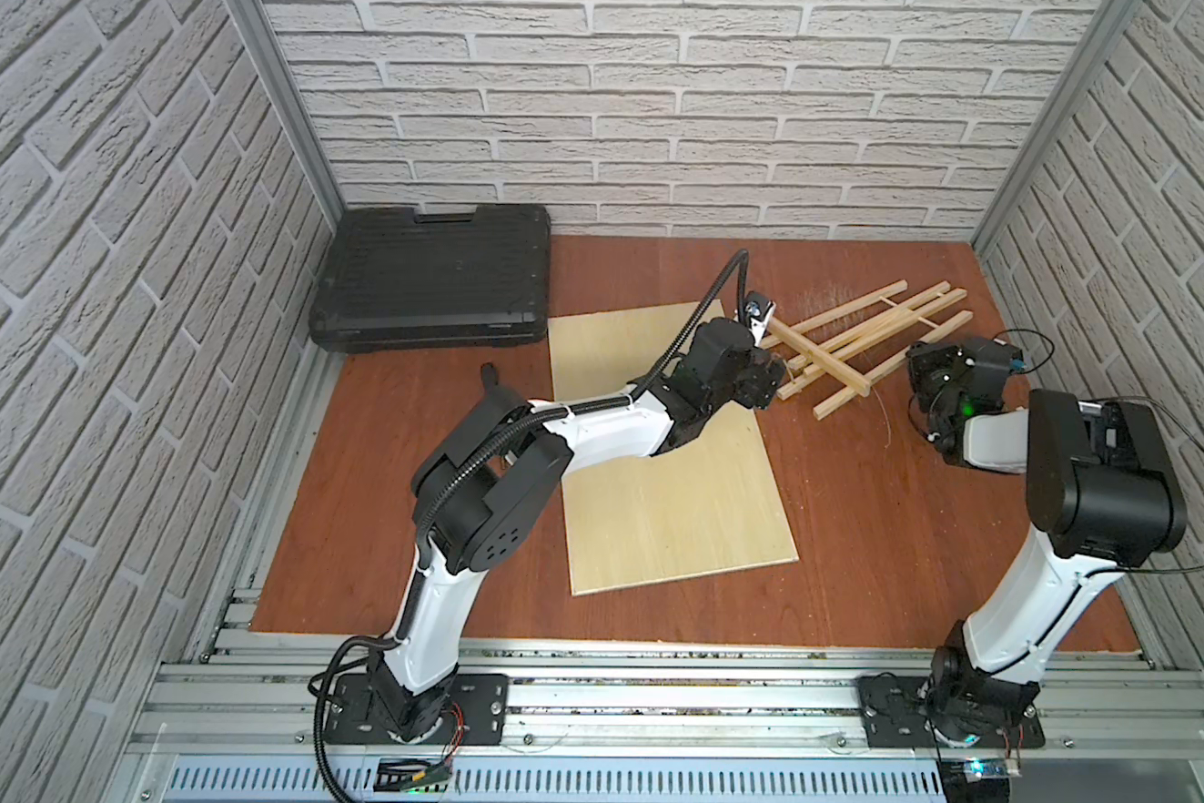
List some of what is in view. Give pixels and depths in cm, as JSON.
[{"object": "wooden easel frame", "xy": [858, 342], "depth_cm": 104.8}, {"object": "black plastic tool case", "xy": [397, 280], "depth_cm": 107.3}, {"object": "aluminium base rail", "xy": [590, 694], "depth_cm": 77.6}]
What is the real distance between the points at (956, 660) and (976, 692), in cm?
3.2
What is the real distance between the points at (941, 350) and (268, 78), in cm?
104.6
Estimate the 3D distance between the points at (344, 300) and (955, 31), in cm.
101.5
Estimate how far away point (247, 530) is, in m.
0.937
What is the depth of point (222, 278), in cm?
88.0
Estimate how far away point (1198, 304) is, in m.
0.783
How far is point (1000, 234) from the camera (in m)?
1.213
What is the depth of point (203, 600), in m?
0.862
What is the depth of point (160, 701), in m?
0.772
